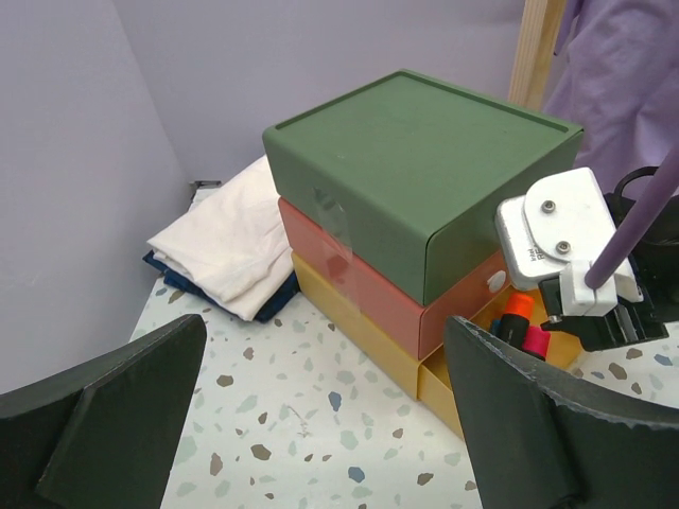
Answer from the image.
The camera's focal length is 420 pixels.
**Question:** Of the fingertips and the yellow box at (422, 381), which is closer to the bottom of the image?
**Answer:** the yellow box at (422, 381)

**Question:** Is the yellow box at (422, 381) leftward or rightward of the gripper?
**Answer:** right

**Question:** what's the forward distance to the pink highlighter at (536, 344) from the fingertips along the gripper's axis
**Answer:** about 5.1 inches

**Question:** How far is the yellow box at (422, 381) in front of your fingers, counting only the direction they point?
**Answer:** about 3.3 inches

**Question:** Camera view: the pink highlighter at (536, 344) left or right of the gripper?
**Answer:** right

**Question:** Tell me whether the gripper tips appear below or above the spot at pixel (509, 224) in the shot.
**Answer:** below

